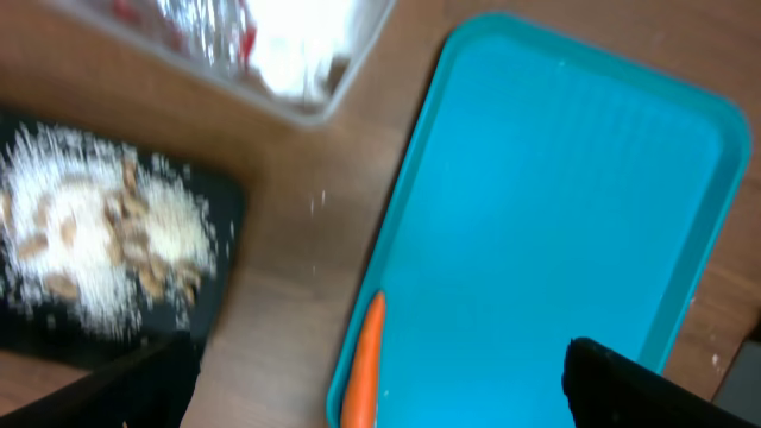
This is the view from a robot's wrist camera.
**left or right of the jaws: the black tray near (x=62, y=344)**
Left

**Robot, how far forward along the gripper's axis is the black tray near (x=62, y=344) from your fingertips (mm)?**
About 181 millimeters

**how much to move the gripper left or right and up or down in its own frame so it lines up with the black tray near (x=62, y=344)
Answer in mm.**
Left by 282 millimeters, then down by 178 millimeters

